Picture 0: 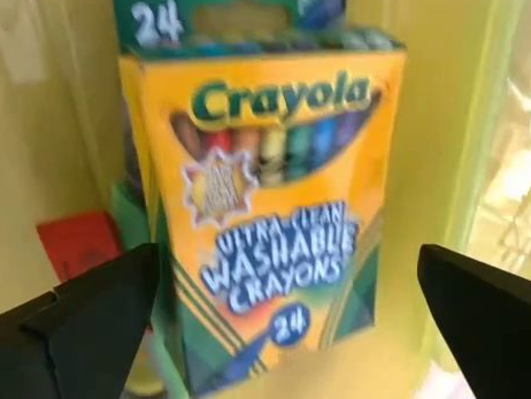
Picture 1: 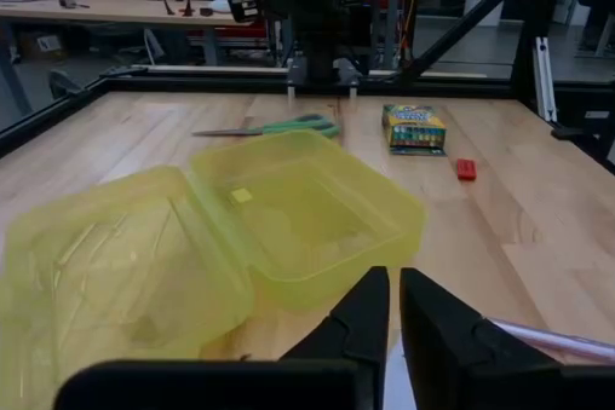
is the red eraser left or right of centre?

right

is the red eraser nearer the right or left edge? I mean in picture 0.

left

